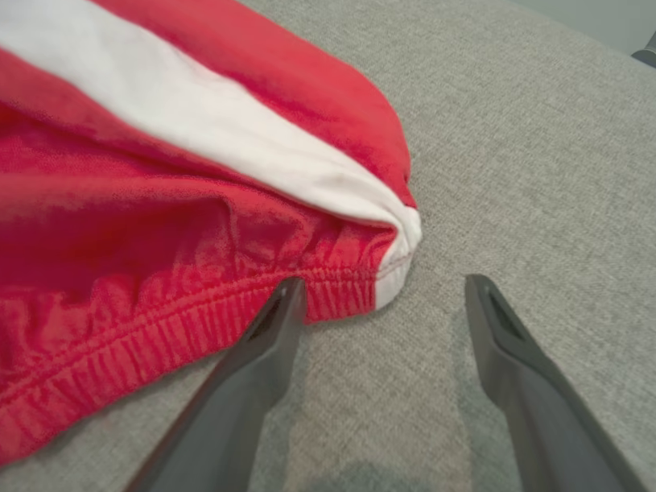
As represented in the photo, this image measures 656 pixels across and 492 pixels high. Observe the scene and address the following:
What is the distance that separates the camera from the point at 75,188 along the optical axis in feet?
0.31

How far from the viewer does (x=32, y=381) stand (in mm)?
98

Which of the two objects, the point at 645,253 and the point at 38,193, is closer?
the point at 38,193

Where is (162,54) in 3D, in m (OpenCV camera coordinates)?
(-0.042, -0.049, 0.106)

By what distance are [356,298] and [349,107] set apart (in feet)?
0.17

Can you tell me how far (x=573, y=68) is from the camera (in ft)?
0.61

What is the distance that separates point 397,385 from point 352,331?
0.064 ft

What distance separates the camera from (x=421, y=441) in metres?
0.10

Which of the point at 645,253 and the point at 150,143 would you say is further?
the point at 645,253

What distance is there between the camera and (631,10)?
0.40 meters

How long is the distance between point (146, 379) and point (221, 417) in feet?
0.16

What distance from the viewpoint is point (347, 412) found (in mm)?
105

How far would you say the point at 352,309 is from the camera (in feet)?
0.36

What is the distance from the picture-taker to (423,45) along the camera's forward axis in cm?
19.0

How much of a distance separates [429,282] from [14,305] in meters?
0.11

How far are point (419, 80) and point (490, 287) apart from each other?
11.6cm

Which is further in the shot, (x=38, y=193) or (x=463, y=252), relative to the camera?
(x=463, y=252)

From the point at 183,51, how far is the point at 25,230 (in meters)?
0.06

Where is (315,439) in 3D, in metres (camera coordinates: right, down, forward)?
(-0.003, 0.050, 0.103)

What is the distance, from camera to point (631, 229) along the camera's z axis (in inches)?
5.21

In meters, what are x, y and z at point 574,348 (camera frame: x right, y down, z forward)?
(0.073, 0.030, 0.111)
